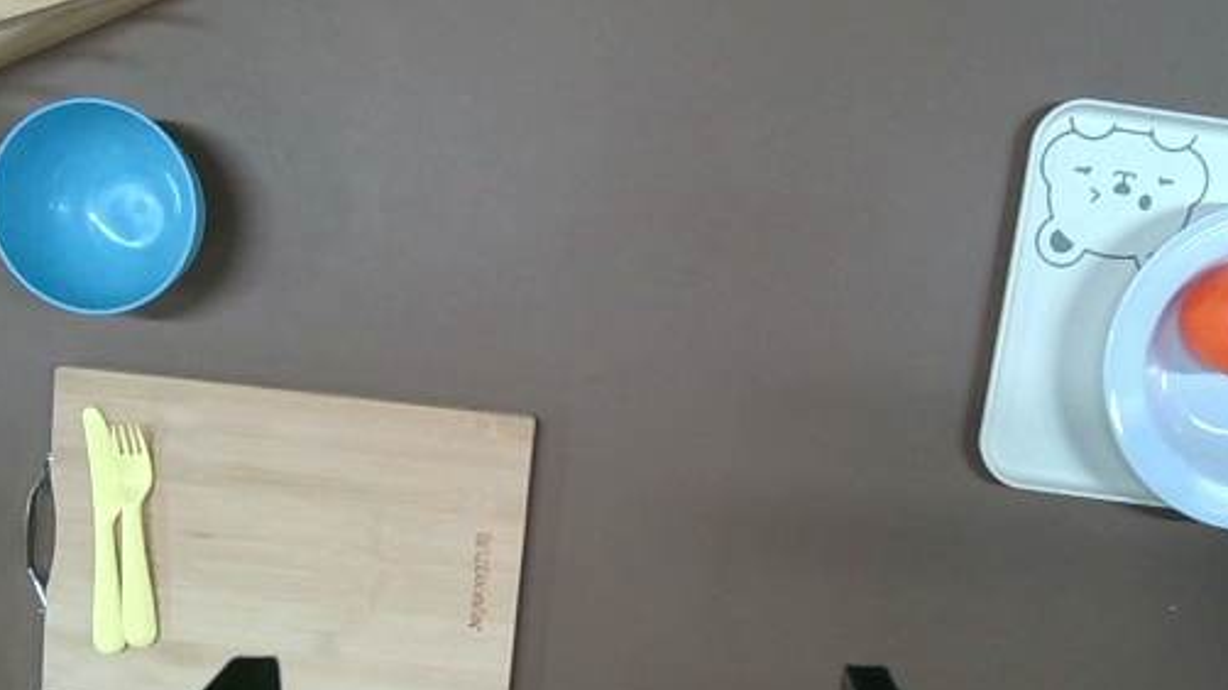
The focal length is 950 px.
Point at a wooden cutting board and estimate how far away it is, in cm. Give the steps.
Pixel: (333, 534)
Edges: (55, 533), (520, 583)
Span in pixels = √((520 - 55)² + (583 - 533)²) = 468 px
Physical span ≈ 32.7 cm
Depth = focal length · physical span / span in pixels = 950 · 32.7 / 468 = 66.4 cm
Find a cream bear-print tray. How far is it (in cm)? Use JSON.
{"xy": [1121, 177], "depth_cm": 63.8}
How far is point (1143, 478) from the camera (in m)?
0.636
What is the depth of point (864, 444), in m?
0.658
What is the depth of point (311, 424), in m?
0.646
